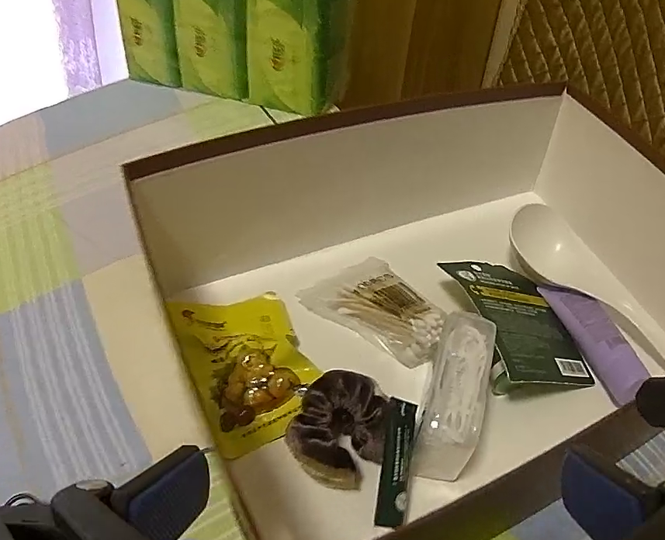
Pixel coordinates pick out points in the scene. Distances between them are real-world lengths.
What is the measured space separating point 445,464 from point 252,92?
0.426 metres

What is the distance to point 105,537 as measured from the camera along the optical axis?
77mm

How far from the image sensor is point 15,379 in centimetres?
34.5

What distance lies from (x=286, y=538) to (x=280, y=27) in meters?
0.432

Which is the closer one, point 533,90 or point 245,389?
point 245,389

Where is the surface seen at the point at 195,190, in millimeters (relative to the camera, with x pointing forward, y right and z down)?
(342, -83, -48)

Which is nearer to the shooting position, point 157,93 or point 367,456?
point 367,456

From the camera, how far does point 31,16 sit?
1174mm

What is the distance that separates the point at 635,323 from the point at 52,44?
1414mm

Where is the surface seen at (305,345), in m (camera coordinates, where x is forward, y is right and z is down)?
(0.375, -0.018, 0.049)

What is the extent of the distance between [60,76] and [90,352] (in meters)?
1.246

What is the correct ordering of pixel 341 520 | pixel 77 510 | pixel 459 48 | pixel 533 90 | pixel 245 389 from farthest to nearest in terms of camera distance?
pixel 459 48 > pixel 533 90 > pixel 245 389 > pixel 341 520 > pixel 77 510

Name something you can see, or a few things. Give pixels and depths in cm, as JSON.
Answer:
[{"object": "yellow snack pack", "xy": [243, 370], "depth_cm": 33.8}, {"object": "quilted cover", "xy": [646, 44], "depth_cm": 65.2}, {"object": "green packet", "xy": [514, 323], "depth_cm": 35.7}, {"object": "dark scrunchie", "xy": [336, 432], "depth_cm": 31.2}, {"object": "purple tube", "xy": [600, 339], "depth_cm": 35.9}, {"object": "cotton swab bag", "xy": [375, 308], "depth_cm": 36.8}]

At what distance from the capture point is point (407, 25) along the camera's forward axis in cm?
82.3

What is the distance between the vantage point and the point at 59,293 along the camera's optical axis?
39.7cm

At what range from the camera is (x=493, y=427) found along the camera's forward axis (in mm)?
337

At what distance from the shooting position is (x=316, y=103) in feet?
1.836

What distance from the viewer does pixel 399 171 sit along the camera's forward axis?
1.353ft
